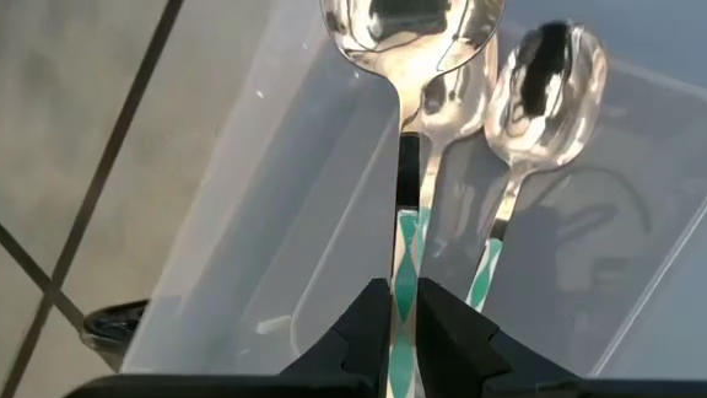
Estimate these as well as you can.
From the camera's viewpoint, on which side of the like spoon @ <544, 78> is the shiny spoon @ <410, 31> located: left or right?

left

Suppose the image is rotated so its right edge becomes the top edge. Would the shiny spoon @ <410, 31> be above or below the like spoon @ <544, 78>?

below

